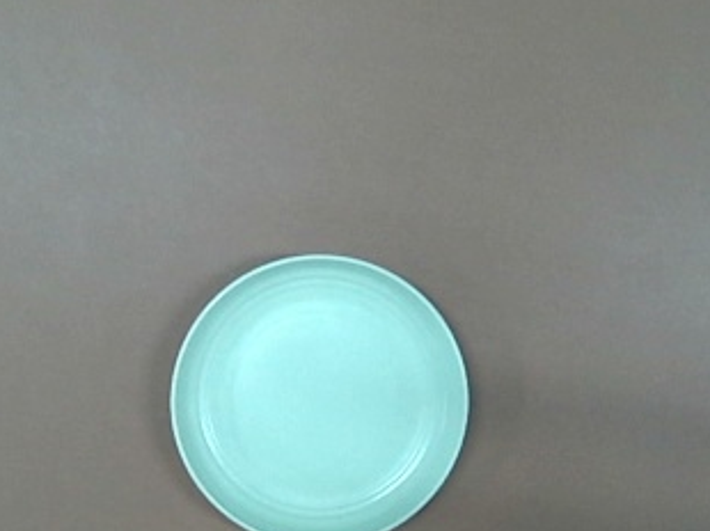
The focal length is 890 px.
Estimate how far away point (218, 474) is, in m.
0.613
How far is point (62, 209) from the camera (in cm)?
60.1
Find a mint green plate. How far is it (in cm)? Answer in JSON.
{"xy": [319, 374], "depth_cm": 61.6}
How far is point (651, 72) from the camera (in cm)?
59.9
